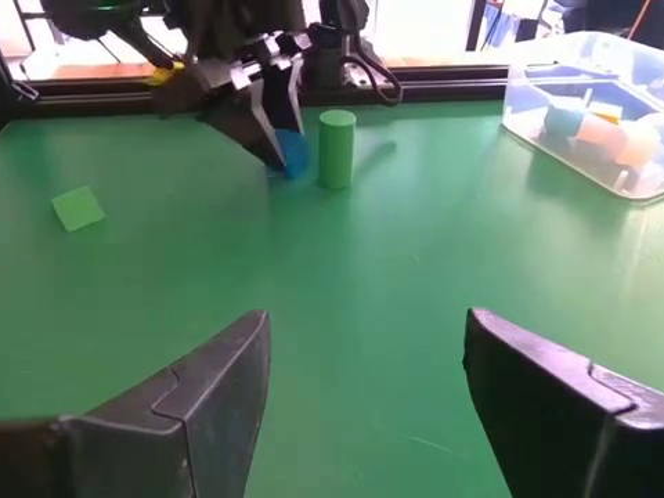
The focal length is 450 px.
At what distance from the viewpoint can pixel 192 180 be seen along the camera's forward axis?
16.01 inches

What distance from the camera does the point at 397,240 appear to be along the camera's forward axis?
34.8cm

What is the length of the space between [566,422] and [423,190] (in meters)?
0.347

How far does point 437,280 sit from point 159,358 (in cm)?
18.9

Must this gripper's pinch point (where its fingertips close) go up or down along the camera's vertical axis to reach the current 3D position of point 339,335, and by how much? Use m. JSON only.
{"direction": "down", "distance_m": 0.035}

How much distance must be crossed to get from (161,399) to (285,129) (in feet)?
1.173

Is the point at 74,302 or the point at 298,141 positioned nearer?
the point at 74,302

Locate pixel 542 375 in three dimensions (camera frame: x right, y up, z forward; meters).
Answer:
(0.033, -0.020, 0.071)

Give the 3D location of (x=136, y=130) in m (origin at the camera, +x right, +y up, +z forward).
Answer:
(-0.211, 0.127, 0.478)

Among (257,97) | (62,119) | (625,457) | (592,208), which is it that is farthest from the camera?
(62,119)

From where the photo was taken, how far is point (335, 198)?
389 millimetres

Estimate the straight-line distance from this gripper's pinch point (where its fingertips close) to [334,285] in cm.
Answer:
20.1

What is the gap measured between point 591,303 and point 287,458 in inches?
8.84

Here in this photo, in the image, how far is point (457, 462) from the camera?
22.1 centimetres

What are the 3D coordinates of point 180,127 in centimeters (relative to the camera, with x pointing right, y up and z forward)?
(-16.5, 13.2, 48.6)

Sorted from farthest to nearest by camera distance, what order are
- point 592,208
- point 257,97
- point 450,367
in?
point 592,208 → point 257,97 → point 450,367

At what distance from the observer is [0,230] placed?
346 millimetres

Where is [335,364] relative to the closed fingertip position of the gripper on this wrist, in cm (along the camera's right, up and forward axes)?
(-0.8, -4.9, 15.3)

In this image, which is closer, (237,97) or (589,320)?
(589,320)

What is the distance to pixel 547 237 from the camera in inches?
13.99

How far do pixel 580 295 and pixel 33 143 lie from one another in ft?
1.708

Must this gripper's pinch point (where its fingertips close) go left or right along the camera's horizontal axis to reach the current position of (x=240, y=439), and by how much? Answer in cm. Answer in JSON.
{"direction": "left", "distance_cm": 2.6}

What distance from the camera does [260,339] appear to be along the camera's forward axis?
9.2 cm

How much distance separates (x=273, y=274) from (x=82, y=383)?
133 mm

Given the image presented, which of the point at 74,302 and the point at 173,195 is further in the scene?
the point at 173,195

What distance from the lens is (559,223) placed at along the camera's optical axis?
0.370m

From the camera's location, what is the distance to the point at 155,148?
450 mm
